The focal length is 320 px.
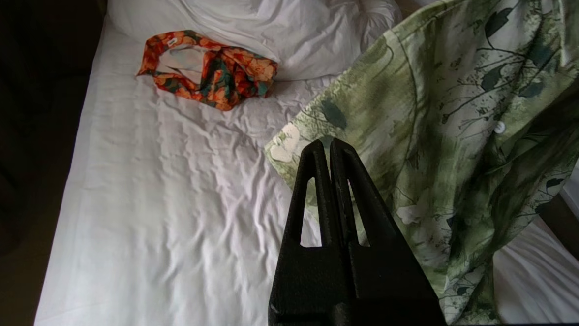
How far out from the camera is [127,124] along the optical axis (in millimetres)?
929

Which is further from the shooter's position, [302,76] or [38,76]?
[38,76]

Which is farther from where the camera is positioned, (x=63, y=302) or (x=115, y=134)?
(x=115, y=134)

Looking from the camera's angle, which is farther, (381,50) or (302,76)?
(302,76)

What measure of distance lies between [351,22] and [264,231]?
82.8 cm

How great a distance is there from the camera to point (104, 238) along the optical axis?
0.688 metres

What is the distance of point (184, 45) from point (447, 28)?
1024 mm

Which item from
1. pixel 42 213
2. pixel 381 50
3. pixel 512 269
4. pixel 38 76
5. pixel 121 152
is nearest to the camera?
pixel 381 50

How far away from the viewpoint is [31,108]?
5.597ft

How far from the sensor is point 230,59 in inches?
40.08

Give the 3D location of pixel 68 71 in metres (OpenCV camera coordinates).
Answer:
(-1.371, -0.566, 1.981)

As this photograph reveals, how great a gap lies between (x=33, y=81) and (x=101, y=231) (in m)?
1.492

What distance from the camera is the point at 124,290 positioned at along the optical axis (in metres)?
0.618

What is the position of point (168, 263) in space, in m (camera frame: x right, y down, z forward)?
(-0.252, 0.211, 0.664)

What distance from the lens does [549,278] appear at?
68.6 centimetres

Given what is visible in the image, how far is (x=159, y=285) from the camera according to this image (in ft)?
2.071

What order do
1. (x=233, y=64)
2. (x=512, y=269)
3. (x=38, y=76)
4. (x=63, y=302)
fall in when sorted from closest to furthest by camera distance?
1. (x=63, y=302)
2. (x=512, y=269)
3. (x=233, y=64)
4. (x=38, y=76)

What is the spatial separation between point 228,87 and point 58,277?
644mm

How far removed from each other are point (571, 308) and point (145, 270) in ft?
2.951

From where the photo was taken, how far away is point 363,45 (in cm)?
118.5

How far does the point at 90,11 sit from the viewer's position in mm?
1786

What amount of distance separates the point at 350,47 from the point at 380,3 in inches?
14.96

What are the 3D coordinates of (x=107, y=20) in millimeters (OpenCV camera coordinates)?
(-727, -571, 1279)
